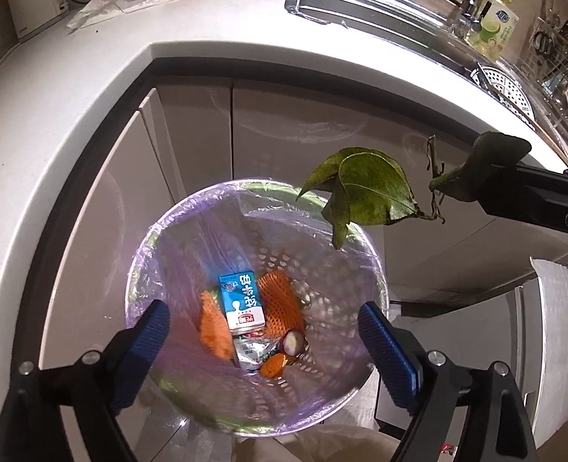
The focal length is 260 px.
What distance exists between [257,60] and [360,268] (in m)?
0.230

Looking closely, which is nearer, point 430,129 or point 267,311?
point 430,129

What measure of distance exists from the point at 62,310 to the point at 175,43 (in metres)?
0.227

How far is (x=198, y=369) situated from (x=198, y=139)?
0.888 feet

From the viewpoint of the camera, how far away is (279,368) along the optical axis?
366 millimetres

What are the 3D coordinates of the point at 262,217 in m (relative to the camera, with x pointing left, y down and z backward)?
(0.024, -0.016, -0.291)

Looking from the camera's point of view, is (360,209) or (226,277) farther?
(226,277)

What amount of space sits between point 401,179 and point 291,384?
0.970 feet

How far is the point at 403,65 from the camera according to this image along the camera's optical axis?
0.192 metres

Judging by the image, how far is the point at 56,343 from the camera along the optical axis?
11.3 cm

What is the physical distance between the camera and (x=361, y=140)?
26.0 centimetres

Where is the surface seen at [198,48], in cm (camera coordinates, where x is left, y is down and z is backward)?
(6.7, -15.3, -16.8)

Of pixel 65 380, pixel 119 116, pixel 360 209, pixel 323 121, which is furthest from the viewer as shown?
pixel 323 121

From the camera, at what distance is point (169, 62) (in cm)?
17.9

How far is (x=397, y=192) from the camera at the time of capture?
10.0cm

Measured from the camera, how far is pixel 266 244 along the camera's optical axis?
35.3 cm

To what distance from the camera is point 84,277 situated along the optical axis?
0.151 metres

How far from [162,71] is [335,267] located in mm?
280

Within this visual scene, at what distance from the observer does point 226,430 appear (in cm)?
17.4

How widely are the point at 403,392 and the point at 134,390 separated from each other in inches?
3.54

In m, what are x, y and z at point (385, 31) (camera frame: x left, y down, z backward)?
(-0.122, -0.229, -0.215)

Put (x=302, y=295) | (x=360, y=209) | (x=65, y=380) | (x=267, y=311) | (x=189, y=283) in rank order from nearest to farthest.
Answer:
(x=65, y=380) < (x=360, y=209) < (x=189, y=283) < (x=302, y=295) < (x=267, y=311)
